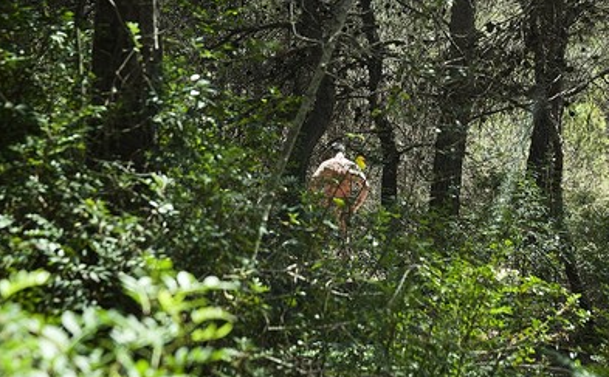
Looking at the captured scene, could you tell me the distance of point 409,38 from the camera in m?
7.44

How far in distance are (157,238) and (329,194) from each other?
1389 millimetres

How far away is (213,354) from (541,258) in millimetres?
5921

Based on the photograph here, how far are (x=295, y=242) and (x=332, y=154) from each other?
22.6 feet

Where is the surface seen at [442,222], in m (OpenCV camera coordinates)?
(0.86, 0.21, 5.09)

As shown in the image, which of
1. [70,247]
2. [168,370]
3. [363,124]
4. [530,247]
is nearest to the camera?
[168,370]

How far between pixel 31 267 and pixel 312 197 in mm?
1420

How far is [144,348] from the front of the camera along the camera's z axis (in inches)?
85.7

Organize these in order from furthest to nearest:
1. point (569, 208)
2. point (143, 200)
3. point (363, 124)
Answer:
point (569, 208) → point (363, 124) → point (143, 200)

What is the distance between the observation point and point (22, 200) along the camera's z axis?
2.68 m

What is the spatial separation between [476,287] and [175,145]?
163 cm

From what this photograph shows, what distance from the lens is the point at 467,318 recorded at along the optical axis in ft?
12.6

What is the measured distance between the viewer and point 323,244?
3.50 metres

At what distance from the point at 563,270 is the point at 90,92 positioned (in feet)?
22.1

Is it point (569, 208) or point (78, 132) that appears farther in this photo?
point (569, 208)

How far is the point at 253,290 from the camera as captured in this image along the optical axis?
2659 mm

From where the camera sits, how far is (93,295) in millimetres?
2623

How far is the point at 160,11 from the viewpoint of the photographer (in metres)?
4.14

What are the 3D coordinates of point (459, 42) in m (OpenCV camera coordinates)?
(1.46, -1.37, 7.69)

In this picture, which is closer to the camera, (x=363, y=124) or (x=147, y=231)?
(x=147, y=231)

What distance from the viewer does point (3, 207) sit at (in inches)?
106

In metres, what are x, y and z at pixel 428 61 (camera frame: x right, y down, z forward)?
(0.90, -0.92, 5.92)

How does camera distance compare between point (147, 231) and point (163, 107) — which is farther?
point (163, 107)
